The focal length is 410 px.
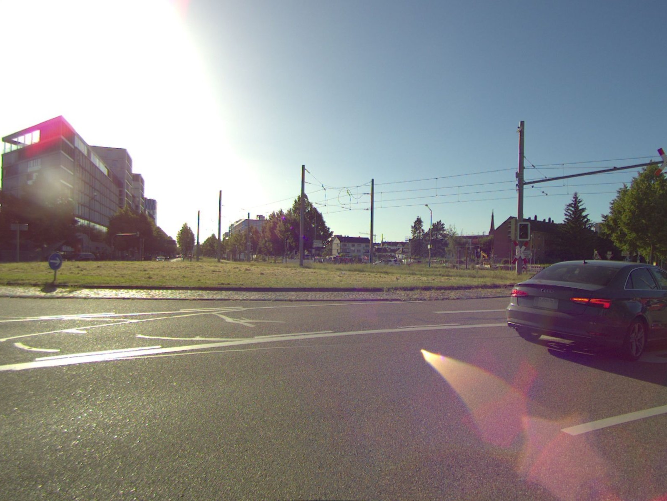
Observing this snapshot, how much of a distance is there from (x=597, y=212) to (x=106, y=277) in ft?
169

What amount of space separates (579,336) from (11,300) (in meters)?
11.9

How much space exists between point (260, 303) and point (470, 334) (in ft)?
17.0

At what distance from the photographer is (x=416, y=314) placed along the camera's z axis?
31.1ft

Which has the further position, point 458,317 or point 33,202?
point 33,202

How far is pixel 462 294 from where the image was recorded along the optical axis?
45.4 feet

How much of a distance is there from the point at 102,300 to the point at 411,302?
8065mm

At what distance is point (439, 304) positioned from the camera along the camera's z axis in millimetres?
11078

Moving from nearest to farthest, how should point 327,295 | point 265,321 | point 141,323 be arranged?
point 141,323, point 265,321, point 327,295

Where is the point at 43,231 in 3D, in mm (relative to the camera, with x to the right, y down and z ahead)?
(-39585, -2469, 55149)

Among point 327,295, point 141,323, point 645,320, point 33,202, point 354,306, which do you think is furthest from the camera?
point 33,202

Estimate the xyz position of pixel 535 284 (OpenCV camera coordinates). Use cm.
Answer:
(289, 46, 595)

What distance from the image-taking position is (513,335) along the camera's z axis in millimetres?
6961

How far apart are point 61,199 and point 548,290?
67923 mm

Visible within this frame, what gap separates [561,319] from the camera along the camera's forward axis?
5631 millimetres

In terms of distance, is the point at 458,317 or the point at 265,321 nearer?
the point at 265,321

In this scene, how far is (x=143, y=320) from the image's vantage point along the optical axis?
25.6 ft

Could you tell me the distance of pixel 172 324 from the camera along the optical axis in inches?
295

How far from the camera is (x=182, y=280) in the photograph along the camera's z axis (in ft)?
44.8

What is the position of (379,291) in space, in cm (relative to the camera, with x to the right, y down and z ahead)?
(147, 127, 1313)

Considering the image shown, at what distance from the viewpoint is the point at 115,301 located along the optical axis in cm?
997

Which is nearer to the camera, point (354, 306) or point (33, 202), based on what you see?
point (354, 306)

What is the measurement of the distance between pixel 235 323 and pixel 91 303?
4327 mm
